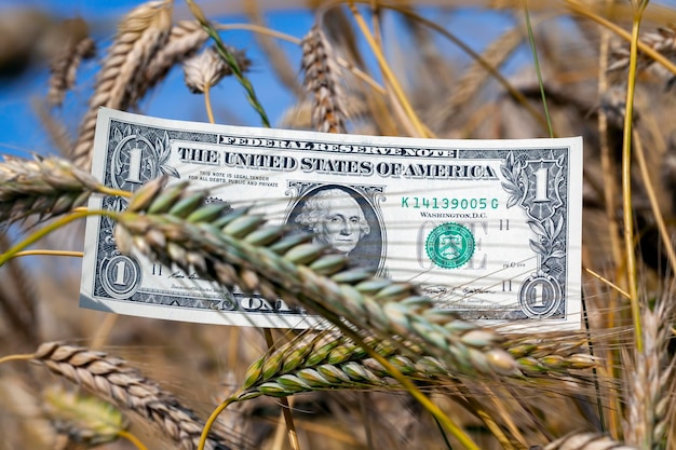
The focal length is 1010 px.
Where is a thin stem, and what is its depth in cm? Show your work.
Location: (629, 186)
Edge pixels: (635, 14), (638, 351)
Span in the image = √((638 − 635)² + (351 − 14)²) = 337 px
True span ≈ 10.6 cm
Distance = focal length × true span ÷ span in the image = 1010 × 10.6 ÷ 337 = 31.8 cm
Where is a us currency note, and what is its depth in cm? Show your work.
Location: (361, 213)
Edge pixels: (93, 204), (577, 230)
Span in the image = √((577 − 93)² + (230 − 204)²) = 485 px
True span ≈ 16.9 cm
Distance = focal length × true span ÷ span in the image = 1010 × 16.9 ÷ 485 = 35.2 cm
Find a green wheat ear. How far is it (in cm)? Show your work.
Location: (299, 276)
Edge pixels: (131, 205), (516, 364)
Span in the image = √((516 − 131)² + (364 − 205)²) = 417 px
True span ≈ 10.3 cm
Distance = focal length × true span ÷ span in the image = 1010 × 10.3 ÷ 417 = 24.9 cm
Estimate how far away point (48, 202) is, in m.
0.270
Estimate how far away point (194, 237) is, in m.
0.247
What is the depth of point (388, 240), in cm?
35.4
